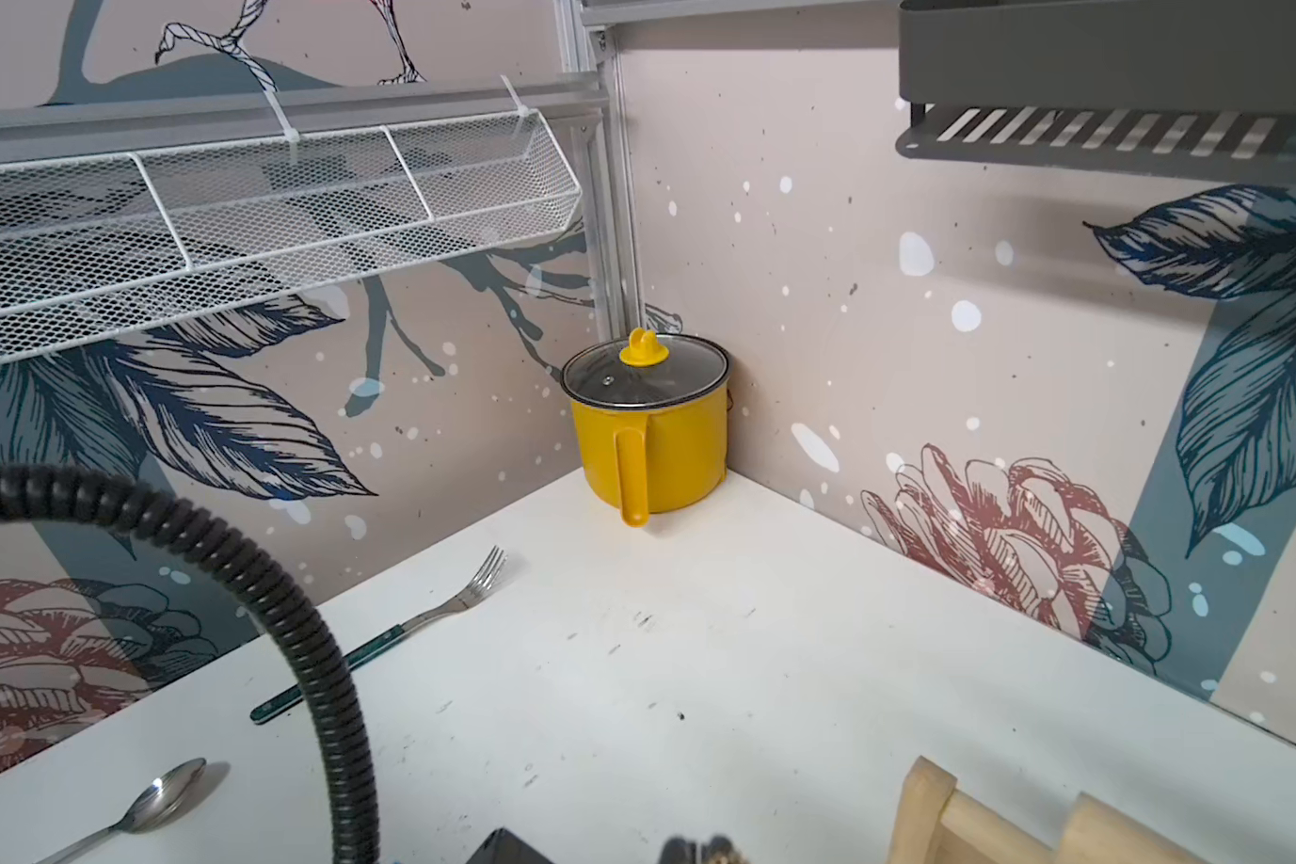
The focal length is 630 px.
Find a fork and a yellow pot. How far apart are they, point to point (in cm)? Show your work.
Fork: at (479, 584), depth ≈ 57.5 cm
Yellow pot: at (648, 388), depth ≈ 59.3 cm
Offset across the image ≈ 22.7 cm
Depth offset = 59.3 - 57.5 = 1.8 cm
Distance = √(offset across the image² + depth offset²) = √(22.7² + 1.8²) = 22.8 cm
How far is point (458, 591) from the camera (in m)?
0.58
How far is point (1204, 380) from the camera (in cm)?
40.8
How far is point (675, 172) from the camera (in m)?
0.64
